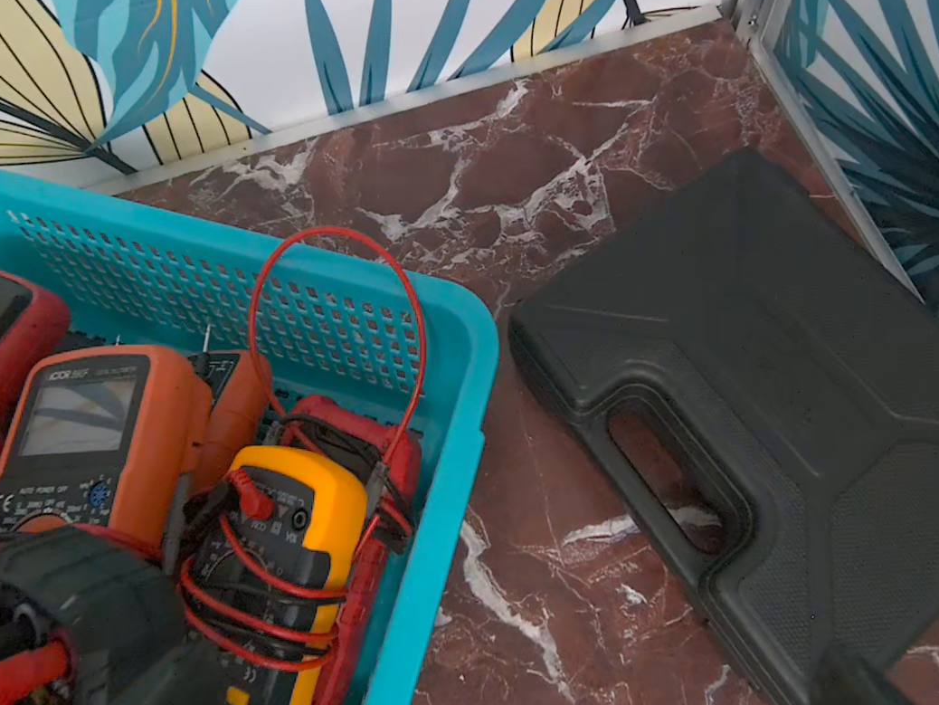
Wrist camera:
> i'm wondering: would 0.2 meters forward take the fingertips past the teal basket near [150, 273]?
No
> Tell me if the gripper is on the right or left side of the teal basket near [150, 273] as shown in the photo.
Right
